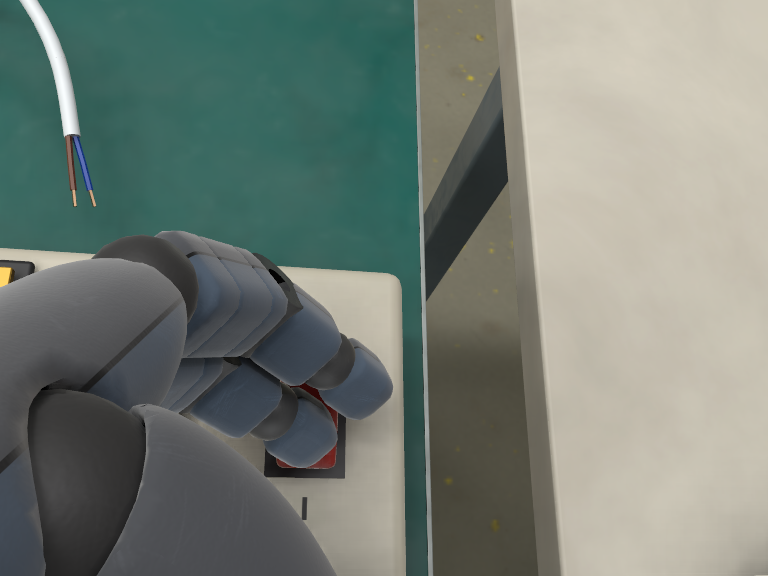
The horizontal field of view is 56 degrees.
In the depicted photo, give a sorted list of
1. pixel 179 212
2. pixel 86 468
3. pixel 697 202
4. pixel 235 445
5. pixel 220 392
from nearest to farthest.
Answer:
pixel 86 468, pixel 220 392, pixel 235 445, pixel 179 212, pixel 697 202

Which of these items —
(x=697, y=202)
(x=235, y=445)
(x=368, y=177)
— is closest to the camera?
(x=235, y=445)

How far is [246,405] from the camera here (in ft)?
0.53

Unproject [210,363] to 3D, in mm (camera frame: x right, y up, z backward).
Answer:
(-35, -15, -147)

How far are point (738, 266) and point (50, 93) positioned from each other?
30.5cm

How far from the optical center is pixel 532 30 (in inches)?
13.90

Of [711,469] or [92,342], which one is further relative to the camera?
[711,469]

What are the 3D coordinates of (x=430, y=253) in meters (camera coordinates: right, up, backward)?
(0.038, 0.028, -0.592)

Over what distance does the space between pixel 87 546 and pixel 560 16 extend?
0.35 m

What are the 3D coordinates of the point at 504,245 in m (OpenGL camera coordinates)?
(0.196, 0.069, -1.173)

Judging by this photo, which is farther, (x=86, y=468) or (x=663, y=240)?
(x=663, y=240)

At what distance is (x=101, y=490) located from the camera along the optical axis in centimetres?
6.6

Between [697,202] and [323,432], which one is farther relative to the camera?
[697,202]

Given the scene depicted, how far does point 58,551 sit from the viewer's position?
63 mm

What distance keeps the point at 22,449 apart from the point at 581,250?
10.93 inches

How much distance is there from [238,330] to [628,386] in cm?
20.4

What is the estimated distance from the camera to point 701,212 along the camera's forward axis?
1.088 feet

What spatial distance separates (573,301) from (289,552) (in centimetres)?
24.5

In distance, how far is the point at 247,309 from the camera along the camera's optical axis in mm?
132

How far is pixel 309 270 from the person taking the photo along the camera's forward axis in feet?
0.72

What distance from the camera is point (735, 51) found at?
373 mm

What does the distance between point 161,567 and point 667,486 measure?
10.10 inches

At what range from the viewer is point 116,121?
0.968 feet
